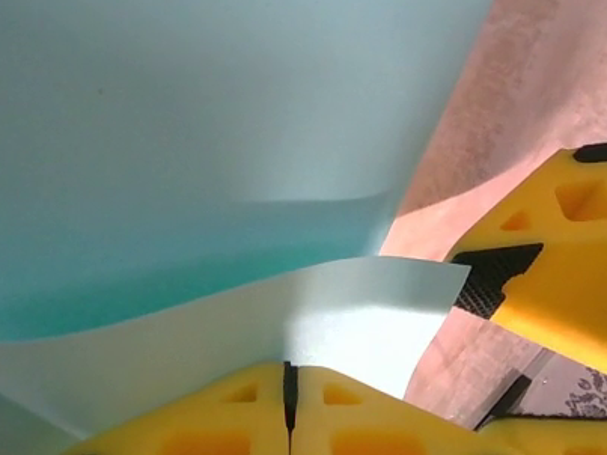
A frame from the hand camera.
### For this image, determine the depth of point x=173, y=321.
approximately 7.5 centimeters

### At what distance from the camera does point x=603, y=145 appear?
approximately 12.7 centimeters

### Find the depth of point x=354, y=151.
approximately 9.6 centimeters

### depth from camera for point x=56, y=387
approximately 6.7 centimeters

